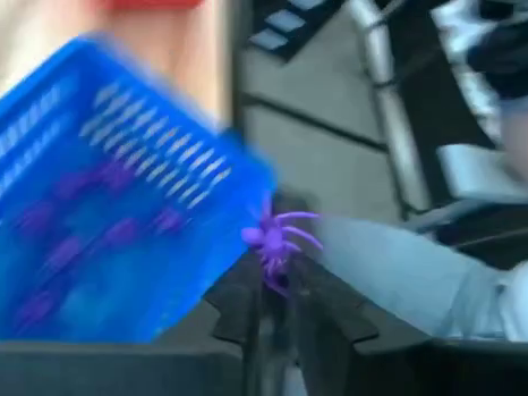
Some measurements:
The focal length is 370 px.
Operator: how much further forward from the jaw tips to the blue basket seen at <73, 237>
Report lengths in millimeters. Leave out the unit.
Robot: 69
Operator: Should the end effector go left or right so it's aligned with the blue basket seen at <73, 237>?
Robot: left
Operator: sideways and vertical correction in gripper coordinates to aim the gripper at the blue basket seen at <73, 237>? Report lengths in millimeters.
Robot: left by 95; down by 21
